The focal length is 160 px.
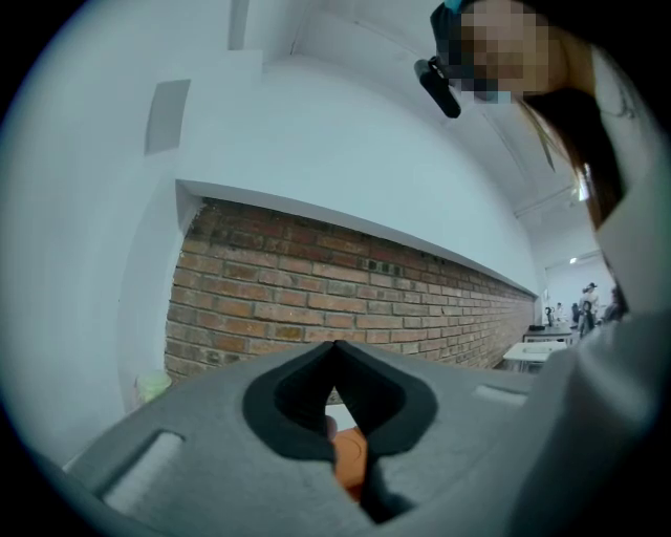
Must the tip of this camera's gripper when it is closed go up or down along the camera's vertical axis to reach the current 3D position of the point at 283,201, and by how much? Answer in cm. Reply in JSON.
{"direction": "up", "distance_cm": 25.3}

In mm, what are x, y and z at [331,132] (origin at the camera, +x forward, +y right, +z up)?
(566, -10, 576)

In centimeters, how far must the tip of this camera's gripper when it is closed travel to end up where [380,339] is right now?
57.8

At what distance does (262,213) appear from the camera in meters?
0.547

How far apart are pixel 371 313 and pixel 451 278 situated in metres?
0.629

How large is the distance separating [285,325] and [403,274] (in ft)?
1.817

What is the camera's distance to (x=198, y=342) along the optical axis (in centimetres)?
38.6

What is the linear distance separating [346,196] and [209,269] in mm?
523

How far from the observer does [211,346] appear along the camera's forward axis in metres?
0.398

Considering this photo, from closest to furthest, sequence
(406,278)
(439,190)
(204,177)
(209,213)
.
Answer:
(204,177), (209,213), (406,278), (439,190)

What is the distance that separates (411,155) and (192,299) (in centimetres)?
121.9

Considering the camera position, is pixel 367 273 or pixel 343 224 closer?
pixel 343 224

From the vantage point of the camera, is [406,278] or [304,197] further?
[406,278]

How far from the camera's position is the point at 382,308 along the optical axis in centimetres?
63.4

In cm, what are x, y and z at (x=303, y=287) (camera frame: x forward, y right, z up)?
(54.5, -10.7, -7.7)

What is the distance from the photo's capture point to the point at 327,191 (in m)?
0.489

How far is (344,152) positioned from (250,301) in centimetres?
66.1

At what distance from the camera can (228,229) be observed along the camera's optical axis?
49.4cm

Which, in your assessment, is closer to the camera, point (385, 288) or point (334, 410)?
point (334, 410)

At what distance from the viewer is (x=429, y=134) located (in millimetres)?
994

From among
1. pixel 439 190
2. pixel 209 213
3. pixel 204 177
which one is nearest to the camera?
pixel 204 177

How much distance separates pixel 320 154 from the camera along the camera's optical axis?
1.687ft

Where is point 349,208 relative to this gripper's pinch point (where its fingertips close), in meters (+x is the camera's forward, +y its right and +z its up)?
(0.395, 0.043, 0.245)

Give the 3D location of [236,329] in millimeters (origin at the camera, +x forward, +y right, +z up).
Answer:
(440, -312, -205)

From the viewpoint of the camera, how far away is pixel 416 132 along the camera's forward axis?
89.8cm

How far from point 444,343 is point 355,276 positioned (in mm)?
659

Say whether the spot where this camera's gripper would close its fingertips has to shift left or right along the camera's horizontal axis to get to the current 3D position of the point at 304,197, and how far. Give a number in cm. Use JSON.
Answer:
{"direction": "left", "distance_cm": 9.8}
